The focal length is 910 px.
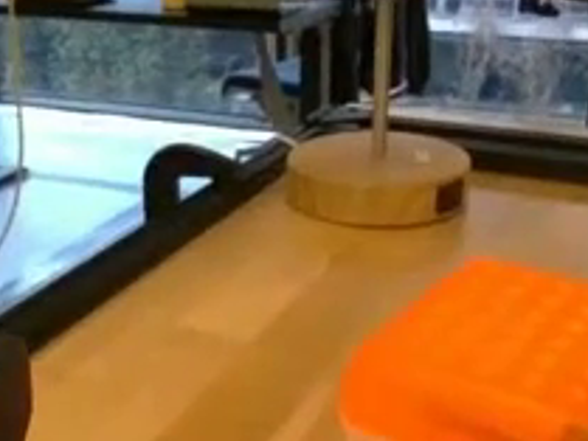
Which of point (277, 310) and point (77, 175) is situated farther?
point (77, 175)

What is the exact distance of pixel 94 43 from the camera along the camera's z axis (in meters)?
3.804

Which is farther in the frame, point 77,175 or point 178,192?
point 77,175

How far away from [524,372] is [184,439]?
6.17 inches

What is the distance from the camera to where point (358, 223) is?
2.170 feet

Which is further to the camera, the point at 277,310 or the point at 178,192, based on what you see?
the point at 178,192

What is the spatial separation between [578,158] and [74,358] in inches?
18.23

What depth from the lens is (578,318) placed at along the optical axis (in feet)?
1.290

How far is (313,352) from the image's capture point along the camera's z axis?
0.486m

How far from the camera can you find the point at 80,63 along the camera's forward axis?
3.864 m

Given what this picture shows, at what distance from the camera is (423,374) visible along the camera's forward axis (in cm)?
35.3

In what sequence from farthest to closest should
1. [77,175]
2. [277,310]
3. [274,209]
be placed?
[77,175], [274,209], [277,310]

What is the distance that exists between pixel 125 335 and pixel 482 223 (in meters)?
0.289

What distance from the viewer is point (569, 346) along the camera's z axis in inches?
14.58

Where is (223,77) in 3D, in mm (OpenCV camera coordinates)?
(-280, -566, 3608)

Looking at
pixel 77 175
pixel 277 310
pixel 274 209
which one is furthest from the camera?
pixel 77 175

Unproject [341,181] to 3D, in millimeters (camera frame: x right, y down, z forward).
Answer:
(34, -28, 665)

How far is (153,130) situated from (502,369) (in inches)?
135.43

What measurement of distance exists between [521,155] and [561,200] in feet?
0.221

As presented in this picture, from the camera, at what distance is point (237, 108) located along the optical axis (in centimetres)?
365.2

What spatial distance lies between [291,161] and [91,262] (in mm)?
212

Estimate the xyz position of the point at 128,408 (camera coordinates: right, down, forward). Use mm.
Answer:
(-80, 90, 435)

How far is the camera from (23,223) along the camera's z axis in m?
2.933
